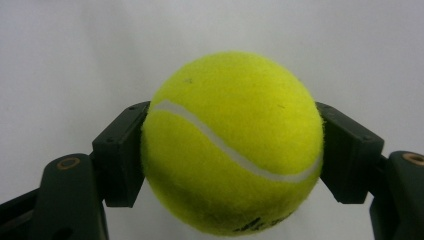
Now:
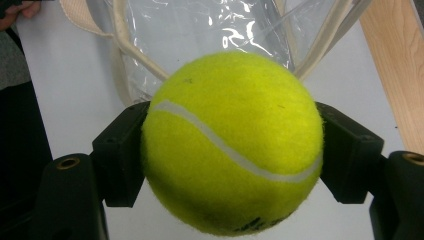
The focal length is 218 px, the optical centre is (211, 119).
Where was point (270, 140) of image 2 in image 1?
moved
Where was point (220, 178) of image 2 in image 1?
moved
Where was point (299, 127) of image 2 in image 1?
moved
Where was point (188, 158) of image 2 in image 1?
moved
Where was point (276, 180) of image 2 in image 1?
moved
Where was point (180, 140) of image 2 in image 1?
moved
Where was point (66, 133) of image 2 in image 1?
out of view
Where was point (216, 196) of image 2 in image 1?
moved
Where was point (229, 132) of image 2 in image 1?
moved
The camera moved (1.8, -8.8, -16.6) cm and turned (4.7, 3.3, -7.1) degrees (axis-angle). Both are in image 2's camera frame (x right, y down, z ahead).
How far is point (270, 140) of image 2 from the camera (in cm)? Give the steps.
In image 1: it moved, so can't triangulate
Estimated depth ~ 6.5 cm
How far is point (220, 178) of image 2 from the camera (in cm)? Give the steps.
In image 1: it moved, so can't triangulate
Estimated depth ~ 6.4 cm
